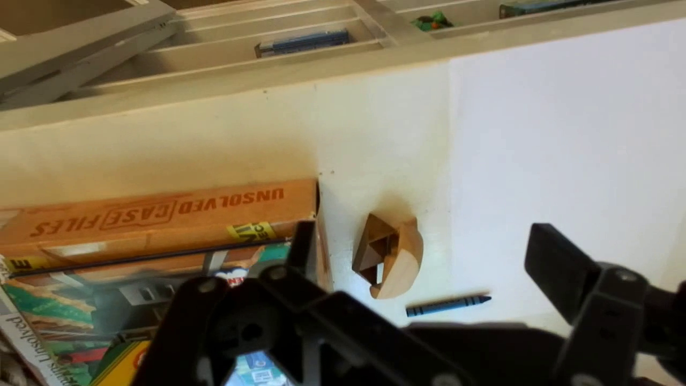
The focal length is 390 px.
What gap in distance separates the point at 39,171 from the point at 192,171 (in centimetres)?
10.9

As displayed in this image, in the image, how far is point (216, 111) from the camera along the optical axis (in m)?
0.277

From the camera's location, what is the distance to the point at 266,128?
28.6 cm

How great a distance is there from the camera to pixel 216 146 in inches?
11.43

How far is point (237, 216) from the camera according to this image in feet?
0.880

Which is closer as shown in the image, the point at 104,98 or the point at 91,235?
the point at 91,235

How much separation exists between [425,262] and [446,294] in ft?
0.164

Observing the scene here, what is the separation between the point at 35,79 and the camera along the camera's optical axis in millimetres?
569

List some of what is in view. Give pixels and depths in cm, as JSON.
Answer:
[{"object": "dark blue crayon", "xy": [447, 305], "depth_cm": 39.4}, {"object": "light brown block", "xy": [405, 262], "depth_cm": 30.6}, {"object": "table", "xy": [375, 141], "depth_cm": 29.8}]

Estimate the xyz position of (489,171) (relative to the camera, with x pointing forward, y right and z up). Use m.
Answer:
(0.321, 0.117, 0.019)

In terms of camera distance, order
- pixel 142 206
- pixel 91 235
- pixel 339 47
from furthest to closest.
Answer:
pixel 339 47, pixel 142 206, pixel 91 235

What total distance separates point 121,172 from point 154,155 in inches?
1.20

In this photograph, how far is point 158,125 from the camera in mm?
279

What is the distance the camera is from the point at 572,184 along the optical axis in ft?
1.094

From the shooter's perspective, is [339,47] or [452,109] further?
[339,47]

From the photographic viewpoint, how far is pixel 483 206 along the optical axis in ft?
1.110

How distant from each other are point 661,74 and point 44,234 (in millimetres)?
453

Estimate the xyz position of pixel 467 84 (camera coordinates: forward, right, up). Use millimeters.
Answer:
(282, 87, 79)
